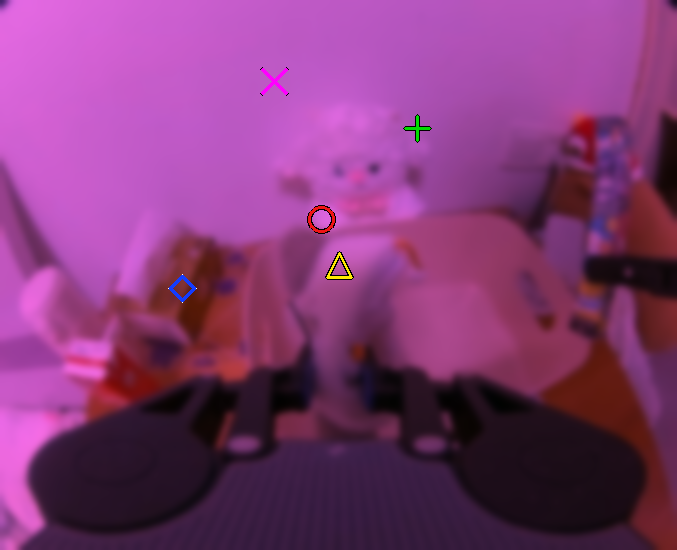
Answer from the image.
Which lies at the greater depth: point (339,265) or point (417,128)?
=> point (417,128)
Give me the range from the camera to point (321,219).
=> roughly 35.0 centimetres
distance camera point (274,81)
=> roughly 31.5 centimetres
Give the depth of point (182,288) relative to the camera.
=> roughly 34.0 centimetres
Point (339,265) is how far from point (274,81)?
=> roughly 29.7 centimetres
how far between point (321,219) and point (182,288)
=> roughly 18.2 centimetres
